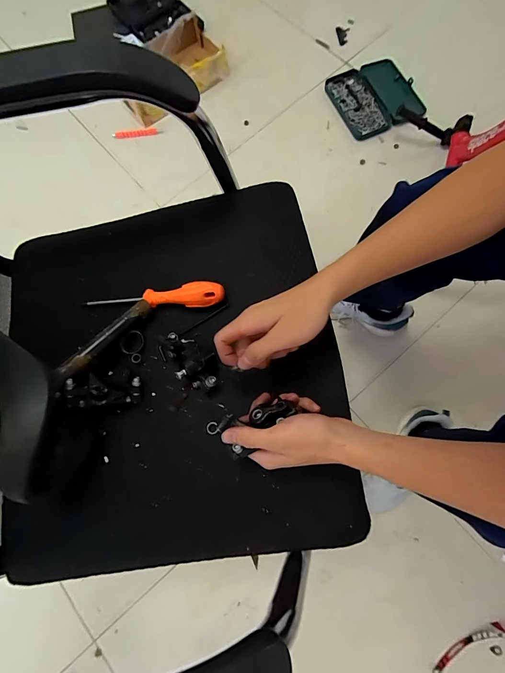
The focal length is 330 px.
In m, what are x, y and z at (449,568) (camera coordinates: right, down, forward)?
(0.438, 0.517, 0.731)

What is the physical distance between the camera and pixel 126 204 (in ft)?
3.495

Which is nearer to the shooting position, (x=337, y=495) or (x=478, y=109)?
(x=337, y=495)

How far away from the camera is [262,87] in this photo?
108.5 cm

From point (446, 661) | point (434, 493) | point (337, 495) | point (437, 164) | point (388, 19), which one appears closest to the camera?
point (434, 493)

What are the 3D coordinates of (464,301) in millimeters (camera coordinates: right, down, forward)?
(533, -87, 826)

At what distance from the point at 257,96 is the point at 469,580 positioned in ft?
4.739

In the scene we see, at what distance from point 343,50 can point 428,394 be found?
1151 millimetres

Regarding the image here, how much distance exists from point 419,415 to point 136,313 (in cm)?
64.8

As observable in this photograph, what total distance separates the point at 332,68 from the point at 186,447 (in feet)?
4.164

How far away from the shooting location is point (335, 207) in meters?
0.979

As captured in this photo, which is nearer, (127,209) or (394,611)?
(394,611)

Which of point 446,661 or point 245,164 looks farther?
point 245,164

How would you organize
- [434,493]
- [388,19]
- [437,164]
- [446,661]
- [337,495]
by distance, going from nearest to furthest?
[434,493]
[337,495]
[446,661]
[437,164]
[388,19]

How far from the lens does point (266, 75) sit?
3.558 feet

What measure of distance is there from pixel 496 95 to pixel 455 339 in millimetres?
964

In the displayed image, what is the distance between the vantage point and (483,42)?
1116 millimetres

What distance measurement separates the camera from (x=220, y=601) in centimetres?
75.9

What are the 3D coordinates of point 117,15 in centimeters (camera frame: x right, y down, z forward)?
(-48.2, -114.5, 116.8)

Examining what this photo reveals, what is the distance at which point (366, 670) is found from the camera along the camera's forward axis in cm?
68.3

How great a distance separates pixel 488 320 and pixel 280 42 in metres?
1.078

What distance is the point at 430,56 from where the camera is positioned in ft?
3.750

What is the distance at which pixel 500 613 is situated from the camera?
2.298 ft
